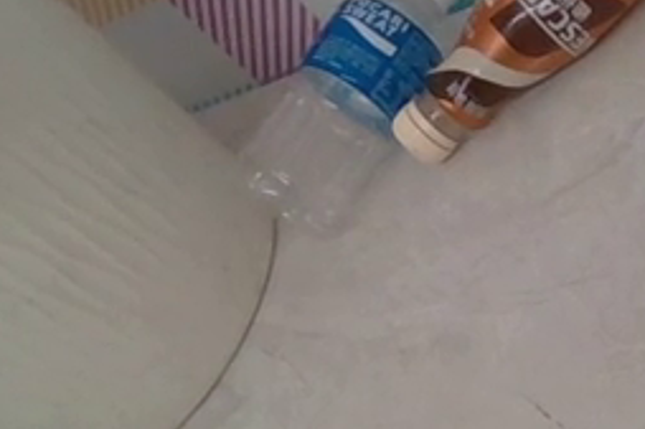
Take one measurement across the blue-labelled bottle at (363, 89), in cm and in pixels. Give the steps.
Physical size ≈ 5.3 cm
Endpoints: (308, 54), (396, 110)
Size in pixels = √((396 - 308)² + (110 - 54)²) = 104 px
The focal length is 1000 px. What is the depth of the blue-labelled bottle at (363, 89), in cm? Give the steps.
Distance = focal length · physical size / size in pixels = 1000 · 5.3 / 104 = 51.0 cm
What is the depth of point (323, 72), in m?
0.51
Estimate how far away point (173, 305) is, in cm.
50.6
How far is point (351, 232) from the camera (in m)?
0.53
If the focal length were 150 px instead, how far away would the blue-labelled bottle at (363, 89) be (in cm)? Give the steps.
Distance = focal length · physical size / size in pixels = 150 · 5.3 / 104 = 7.6 cm
